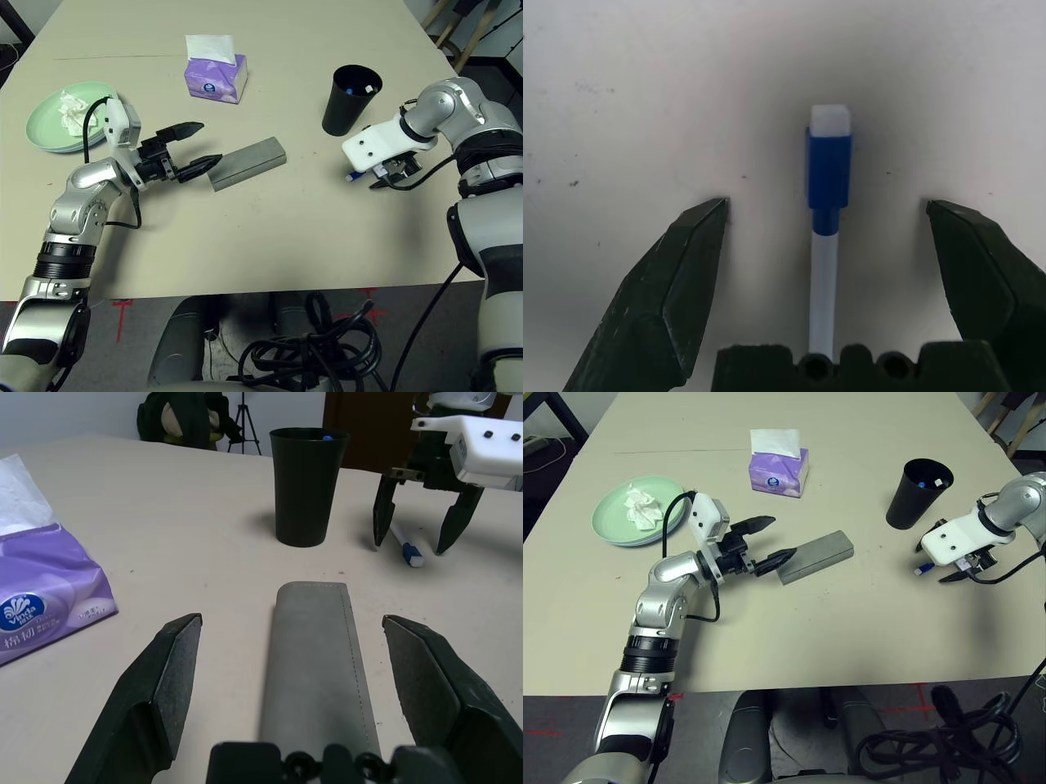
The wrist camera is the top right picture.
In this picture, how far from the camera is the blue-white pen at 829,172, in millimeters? Looks like 117 millimeters.
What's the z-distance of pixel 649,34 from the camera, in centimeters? Around 10.2 centimeters.
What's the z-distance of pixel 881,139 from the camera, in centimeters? 12.1 centimeters from the camera.
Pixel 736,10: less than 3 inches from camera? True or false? False.
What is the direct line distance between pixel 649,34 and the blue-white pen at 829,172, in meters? Approximately 0.063 meters.
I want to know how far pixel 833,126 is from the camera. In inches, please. It's about 4.5 inches away.
